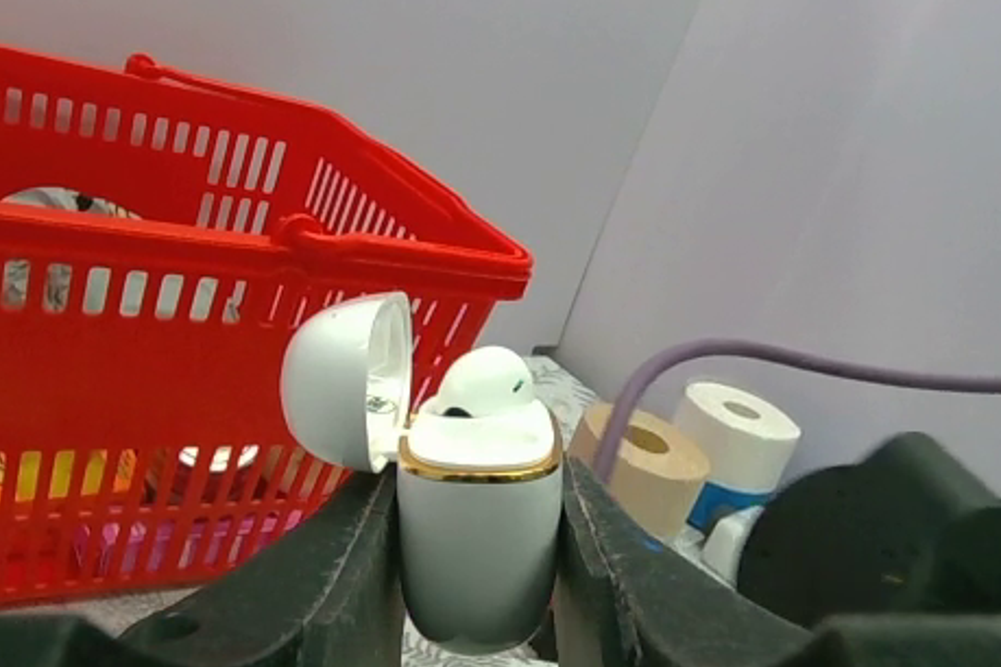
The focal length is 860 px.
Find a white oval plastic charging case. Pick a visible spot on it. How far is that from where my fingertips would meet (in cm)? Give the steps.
Where the fingertips would meet: pixel (480, 473), depth ≈ 14.9 cm
White oval plastic charging case: pixel (478, 480), depth ≈ 10.7 cm
Forward = object depth − fingertip depth = 10.7 − 14.9 = -4.2 cm
Right of the fingertips ≈ 0.0 cm
Down from the fingertips ≈ -0.4 cm
Total distance = √(forward² + right² + down²) = √((-4.2)² + 0.0² + (-0.4)²) = 4.2 cm
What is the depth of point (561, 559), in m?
0.117
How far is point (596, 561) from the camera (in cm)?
9.5
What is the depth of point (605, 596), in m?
0.086
